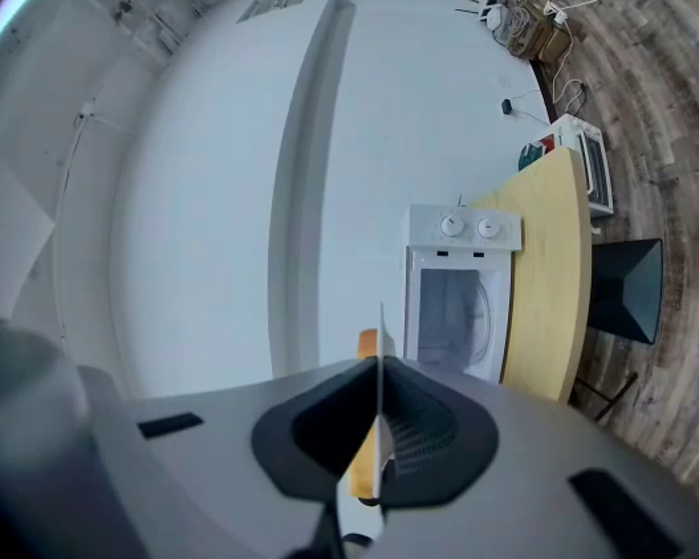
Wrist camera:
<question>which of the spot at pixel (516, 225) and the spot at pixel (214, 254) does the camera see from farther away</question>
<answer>The spot at pixel (214, 254)</answer>
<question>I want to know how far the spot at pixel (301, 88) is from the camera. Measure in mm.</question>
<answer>~767 millimetres</answer>
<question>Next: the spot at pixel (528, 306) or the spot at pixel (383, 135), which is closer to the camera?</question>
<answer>The spot at pixel (528, 306)</answer>
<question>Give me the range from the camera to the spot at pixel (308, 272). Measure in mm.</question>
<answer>~945 millimetres</answer>
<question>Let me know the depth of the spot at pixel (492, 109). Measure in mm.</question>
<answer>~673 millimetres</answer>
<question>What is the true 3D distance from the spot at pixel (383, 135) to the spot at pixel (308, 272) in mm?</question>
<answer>~755 millimetres</answer>
